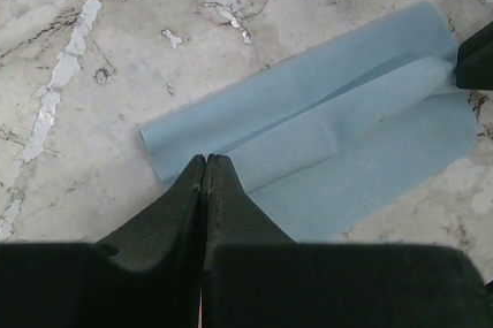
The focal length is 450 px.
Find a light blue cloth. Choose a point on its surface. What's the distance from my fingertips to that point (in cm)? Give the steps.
Where the fingertips would meet: pixel (208, 165), depth ≈ 14.9 cm
Light blue cloth: pixel (342, 127), depth ≈ 18.1 cm
Ahead = object depth − fingertip depth = 18.1 − 14.9 = 3.2 cm
Right of the fingertips ≈ 5.2 cm
Down from the fingertips ≈ -1.1 cm
Distance = √(ahead² + right² + down²) = √(3.2² + 5.2² + (-1.1)²) = 6.2 cm
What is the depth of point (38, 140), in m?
0.157
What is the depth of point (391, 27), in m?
0.195
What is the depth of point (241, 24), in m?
0.180
